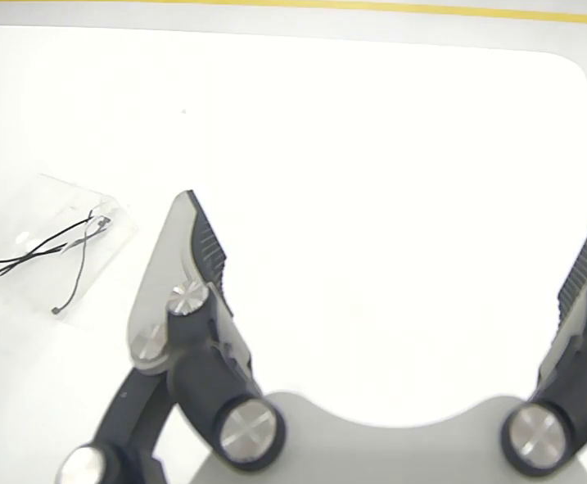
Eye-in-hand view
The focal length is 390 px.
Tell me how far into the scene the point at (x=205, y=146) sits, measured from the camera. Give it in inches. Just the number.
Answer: 17.6
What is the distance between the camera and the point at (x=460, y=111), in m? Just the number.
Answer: 0.405
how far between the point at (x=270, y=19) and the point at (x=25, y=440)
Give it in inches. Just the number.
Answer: 83.4
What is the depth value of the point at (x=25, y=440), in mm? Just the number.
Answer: 309
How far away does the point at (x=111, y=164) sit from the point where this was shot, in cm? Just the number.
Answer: 45.7
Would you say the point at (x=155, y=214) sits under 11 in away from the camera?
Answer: no
